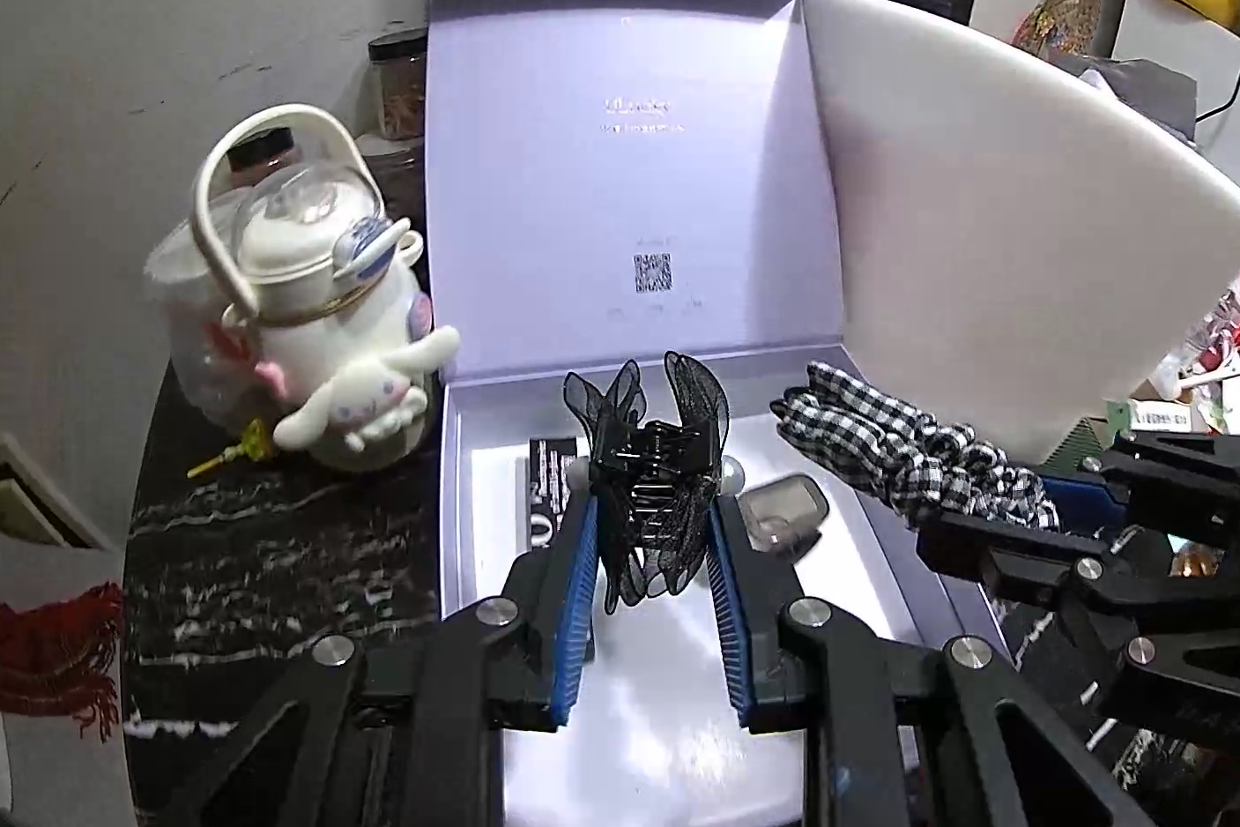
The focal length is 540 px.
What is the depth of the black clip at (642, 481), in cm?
12.4
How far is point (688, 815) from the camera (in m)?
0.17
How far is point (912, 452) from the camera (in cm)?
13.2
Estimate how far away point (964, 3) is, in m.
0.24
